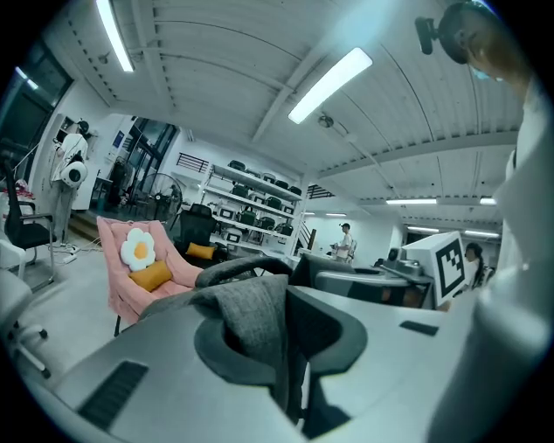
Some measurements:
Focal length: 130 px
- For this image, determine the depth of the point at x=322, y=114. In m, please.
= 1.6
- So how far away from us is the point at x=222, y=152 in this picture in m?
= 7.4
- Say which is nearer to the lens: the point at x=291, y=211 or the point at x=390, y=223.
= point at x=291, y=211
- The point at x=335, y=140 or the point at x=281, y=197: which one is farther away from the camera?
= point at x=281, y=197
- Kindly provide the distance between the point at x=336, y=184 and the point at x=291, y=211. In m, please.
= 2.0
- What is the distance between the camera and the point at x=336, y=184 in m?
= 3.7
